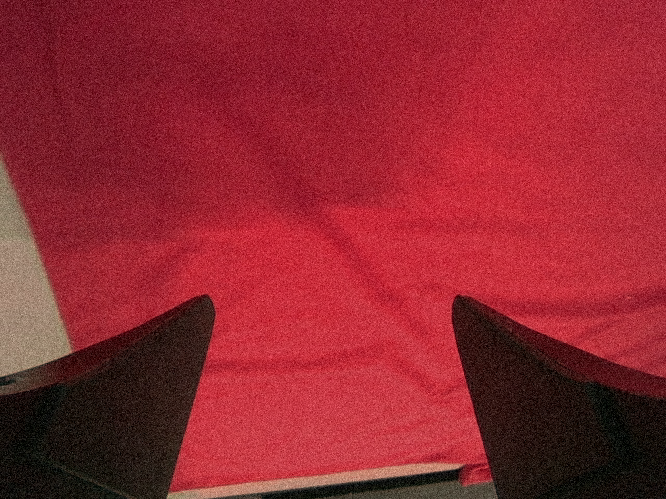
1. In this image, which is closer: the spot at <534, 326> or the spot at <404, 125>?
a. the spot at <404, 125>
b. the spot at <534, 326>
a
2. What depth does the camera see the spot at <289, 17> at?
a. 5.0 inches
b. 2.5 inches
a
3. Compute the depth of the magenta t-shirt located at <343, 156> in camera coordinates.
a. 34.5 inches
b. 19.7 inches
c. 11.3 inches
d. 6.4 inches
d
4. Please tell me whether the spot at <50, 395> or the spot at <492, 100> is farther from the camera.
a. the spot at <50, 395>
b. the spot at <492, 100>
b
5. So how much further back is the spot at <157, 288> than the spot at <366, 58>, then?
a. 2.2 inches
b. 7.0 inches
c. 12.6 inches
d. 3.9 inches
a
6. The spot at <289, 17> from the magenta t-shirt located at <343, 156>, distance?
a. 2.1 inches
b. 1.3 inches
a
